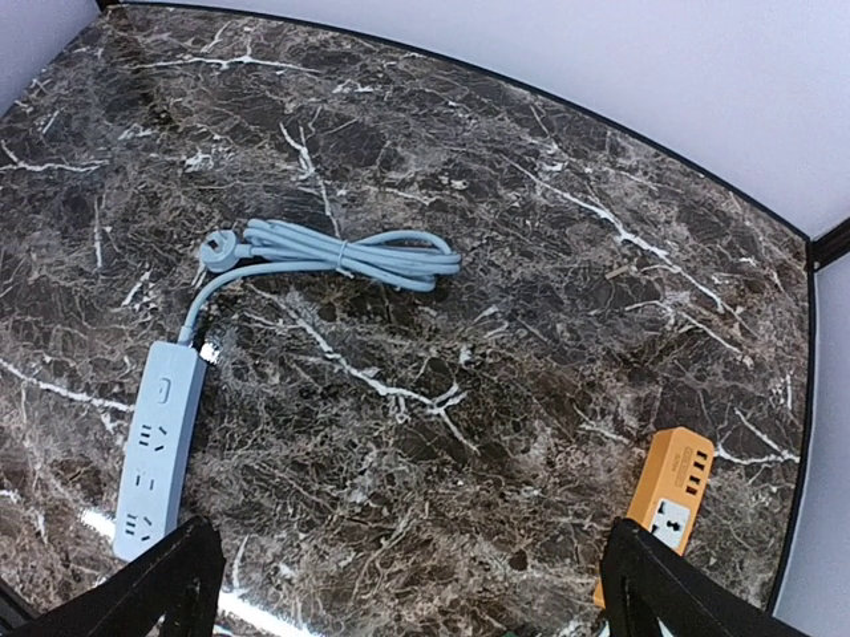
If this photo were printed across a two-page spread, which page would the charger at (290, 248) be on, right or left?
left
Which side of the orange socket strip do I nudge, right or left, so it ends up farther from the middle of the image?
left
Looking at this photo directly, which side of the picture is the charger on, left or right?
left
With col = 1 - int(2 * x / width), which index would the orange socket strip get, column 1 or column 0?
column 0
